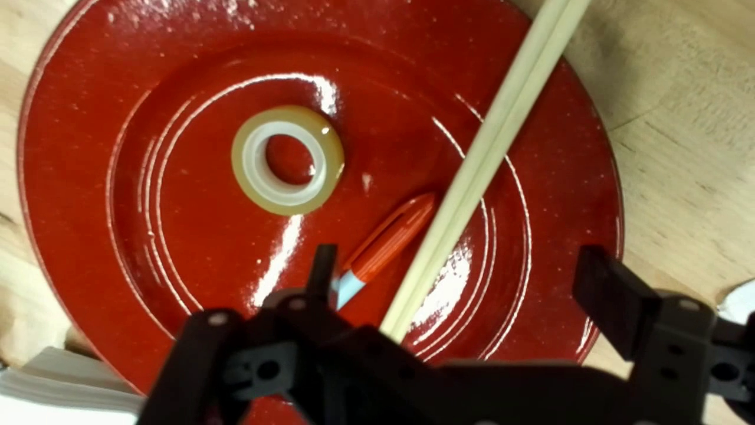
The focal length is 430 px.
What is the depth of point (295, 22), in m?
0.16
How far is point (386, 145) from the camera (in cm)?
18.0
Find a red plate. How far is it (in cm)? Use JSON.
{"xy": [76, 153], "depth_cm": 18.9}
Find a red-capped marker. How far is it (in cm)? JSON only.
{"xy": [392, 240], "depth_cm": 19.0}
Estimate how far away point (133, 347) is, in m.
0.23
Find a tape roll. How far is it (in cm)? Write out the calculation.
Pixel: (327, 166)
Edges: (234, 176), (341, 147)
Span in the image = sqrt((341 - 234)^2 + (176 - 147)^2) = 111 px
True span: about 5.0 cm
Distance = focal length * true span / span in the image = 430 * 5.0 / 111 = 19.4 cm
